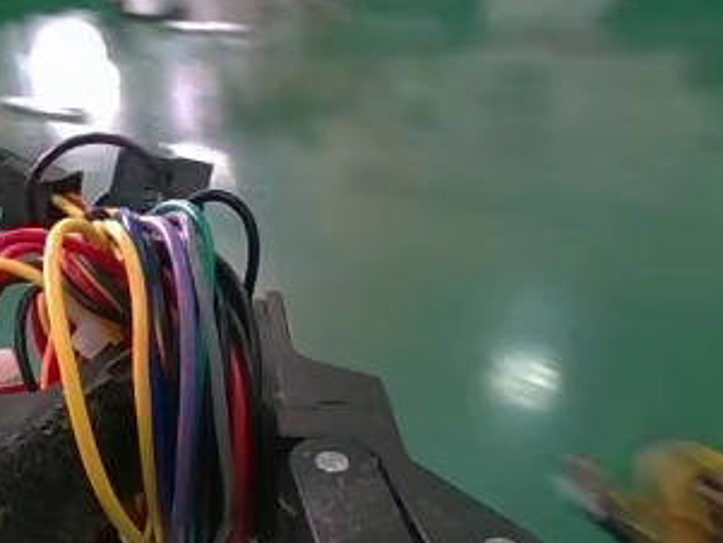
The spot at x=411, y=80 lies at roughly 15 feet from the camera.
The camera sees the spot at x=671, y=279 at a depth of 9 feet.
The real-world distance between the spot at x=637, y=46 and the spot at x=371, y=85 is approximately 3 feet.
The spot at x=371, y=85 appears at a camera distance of 15 feet.
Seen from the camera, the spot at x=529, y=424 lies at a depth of 8 feet.
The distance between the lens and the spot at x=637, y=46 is 15 feet.
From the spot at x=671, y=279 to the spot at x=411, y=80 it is 6 feet.
